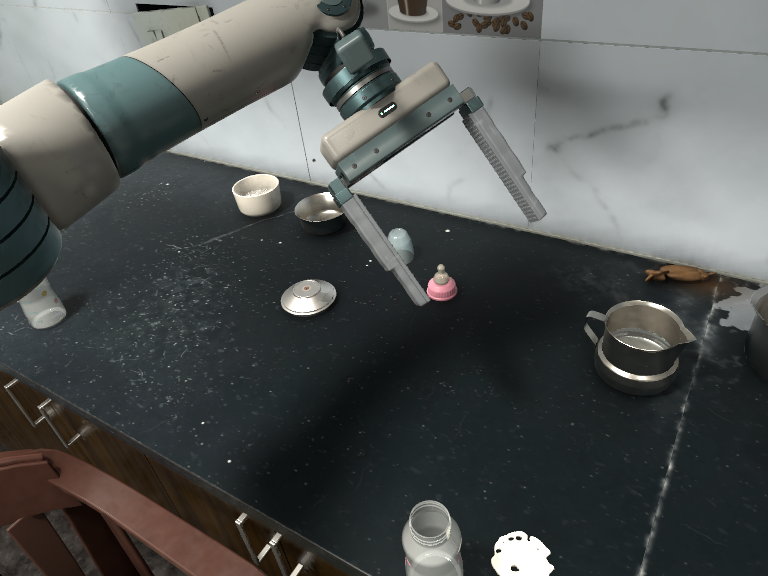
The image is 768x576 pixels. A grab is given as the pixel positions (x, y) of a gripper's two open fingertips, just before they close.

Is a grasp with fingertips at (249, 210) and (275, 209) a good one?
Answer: No

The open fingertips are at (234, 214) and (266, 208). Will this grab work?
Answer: No

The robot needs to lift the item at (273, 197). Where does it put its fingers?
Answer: [[236, 212], [285, 201]]

